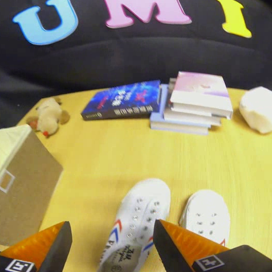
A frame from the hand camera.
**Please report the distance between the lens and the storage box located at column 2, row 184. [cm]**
approx. 22 cm

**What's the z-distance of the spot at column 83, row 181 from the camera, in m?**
approx. 0.38 m

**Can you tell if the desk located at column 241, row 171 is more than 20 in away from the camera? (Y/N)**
N

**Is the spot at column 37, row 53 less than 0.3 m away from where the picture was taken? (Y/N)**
N

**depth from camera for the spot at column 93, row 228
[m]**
approx. 0.28 m

